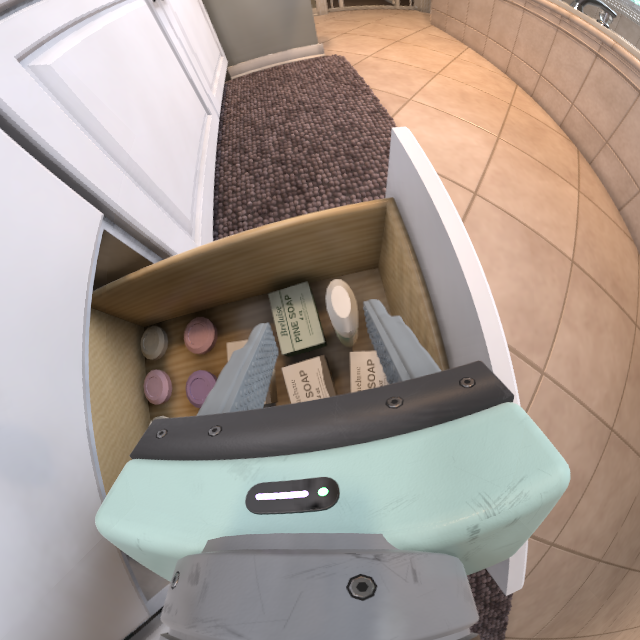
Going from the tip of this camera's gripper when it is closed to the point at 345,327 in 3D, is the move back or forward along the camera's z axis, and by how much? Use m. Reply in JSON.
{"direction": "forward", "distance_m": 0.080}

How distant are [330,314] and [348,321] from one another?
0.02 metres

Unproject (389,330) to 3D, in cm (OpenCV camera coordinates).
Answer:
(3.3, 0.5, 12.8)

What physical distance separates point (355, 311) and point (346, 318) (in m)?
0.01

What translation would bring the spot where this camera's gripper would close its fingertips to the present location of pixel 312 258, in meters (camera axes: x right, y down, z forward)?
(-0.009, -0.082, 0.147)

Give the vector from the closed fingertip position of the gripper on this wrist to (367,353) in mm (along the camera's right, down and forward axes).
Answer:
(60, 36, 150)

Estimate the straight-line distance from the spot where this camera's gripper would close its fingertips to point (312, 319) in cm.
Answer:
17.1

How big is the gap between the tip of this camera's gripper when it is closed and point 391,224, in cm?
14.2

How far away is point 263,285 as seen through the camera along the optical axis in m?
0.38

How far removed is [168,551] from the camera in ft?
0.12

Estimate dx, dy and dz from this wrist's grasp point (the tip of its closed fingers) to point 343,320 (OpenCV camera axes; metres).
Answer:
(0.023, -0.005, 0.076)

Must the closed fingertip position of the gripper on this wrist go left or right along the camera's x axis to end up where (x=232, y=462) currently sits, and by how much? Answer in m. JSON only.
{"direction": "left", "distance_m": 0.020}

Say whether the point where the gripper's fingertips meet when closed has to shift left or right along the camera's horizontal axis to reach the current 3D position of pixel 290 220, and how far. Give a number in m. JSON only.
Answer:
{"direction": "left", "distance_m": 0.029}

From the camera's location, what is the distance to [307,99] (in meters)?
0.69

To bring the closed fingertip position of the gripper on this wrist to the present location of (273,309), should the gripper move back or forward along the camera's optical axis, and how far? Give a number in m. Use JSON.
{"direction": "forward", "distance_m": 0.181}

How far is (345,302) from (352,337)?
6.1cm

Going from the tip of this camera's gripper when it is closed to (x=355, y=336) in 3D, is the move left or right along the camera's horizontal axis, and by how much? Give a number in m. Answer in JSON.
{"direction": "right", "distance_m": 0.042}

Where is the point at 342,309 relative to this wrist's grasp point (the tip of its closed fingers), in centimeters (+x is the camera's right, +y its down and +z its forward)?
(2.2, -1.6, 7.7)

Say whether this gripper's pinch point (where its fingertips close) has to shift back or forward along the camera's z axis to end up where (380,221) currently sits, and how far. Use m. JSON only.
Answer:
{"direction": "forward", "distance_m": 0.092}

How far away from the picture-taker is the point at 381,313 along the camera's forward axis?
5.94 inches
